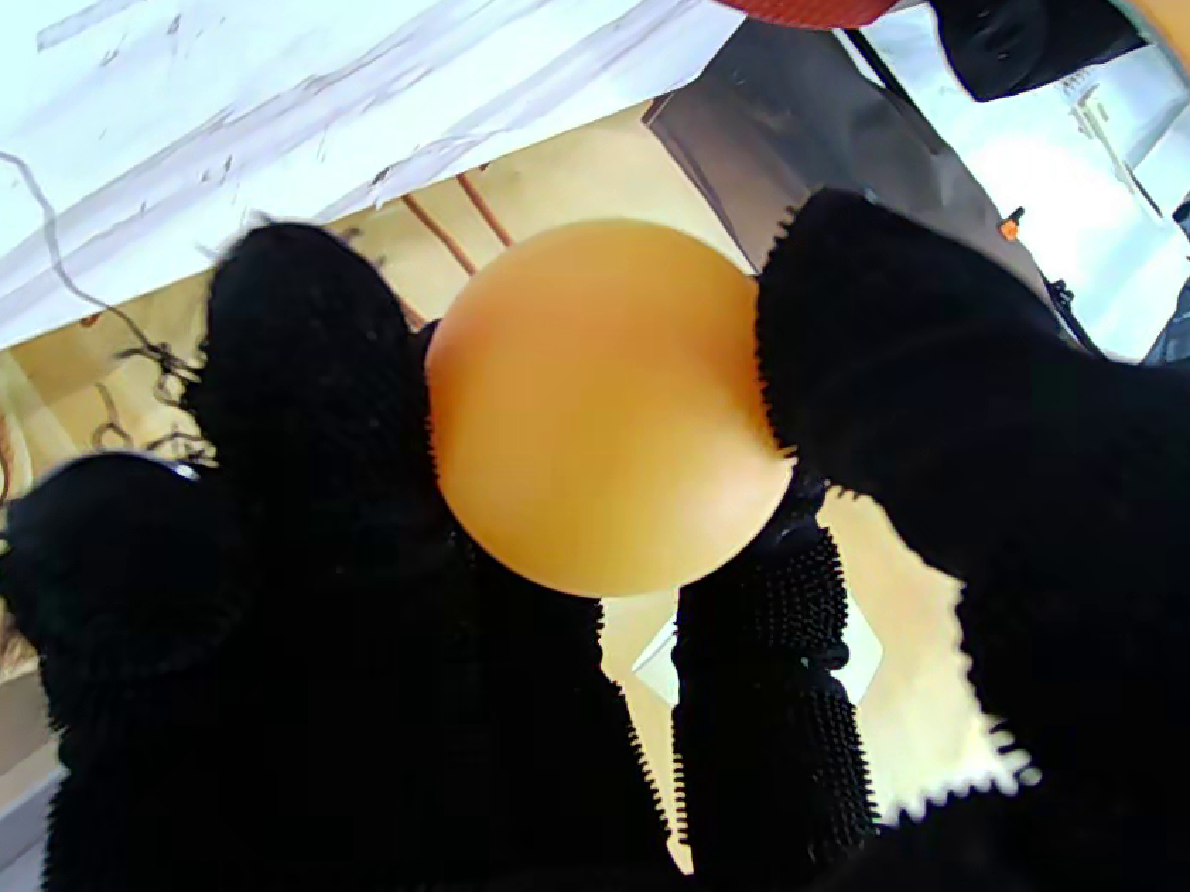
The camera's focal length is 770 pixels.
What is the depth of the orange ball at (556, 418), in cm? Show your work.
Actual span ≈ 3.9 cm
Edges: (433, 442), (758, 380)
Span in the image = √((758 − 433)² + (442 − 380)²) = 331 px
Depth = focal length × actual span ÷ span in the image = 770 × 3.9 ÷ 331 = 9.1 cm
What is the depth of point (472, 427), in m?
0.091
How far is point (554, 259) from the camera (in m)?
0.092
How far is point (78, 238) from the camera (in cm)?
38.1
